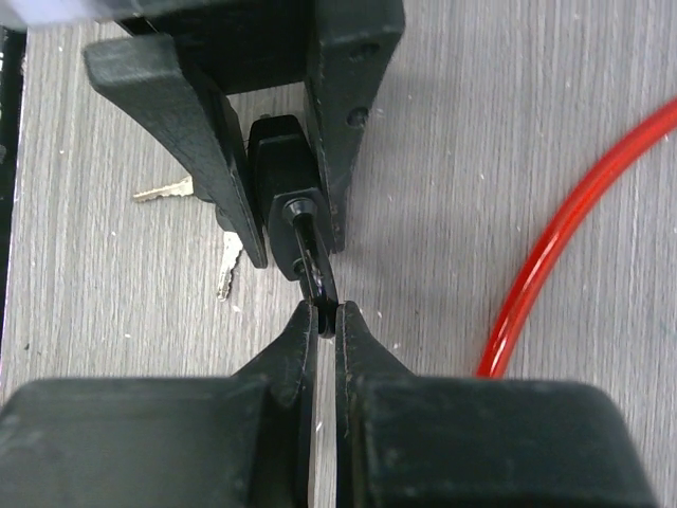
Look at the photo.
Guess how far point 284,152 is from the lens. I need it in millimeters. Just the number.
162
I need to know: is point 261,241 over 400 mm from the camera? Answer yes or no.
No
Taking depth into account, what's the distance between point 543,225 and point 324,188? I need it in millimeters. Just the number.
118
